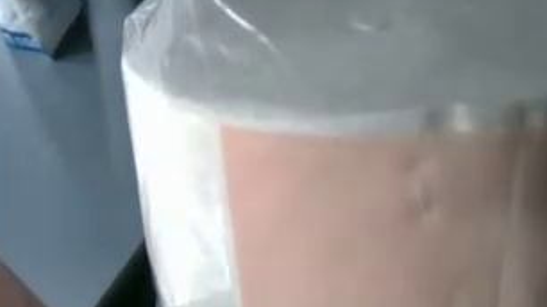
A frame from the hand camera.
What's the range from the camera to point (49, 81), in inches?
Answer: From where the picture was taken, point (49, 81) is about 18.8 in away.
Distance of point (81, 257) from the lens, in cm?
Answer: Relative to the camera, point (81, 257) sits at a depth of 35.9 cm.
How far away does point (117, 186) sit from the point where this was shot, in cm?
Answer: Relative to the camera, point (117, 186) sits at a depth of 39.6 cm.
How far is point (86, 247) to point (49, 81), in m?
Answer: Measured in 3D, the distance from point (86, 247) to point (49, 81) is 0.170 m.
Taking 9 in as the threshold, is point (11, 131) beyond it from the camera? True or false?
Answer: true
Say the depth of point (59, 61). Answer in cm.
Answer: Looking through the camera, point (59, 61) is about 49.3 cm away.
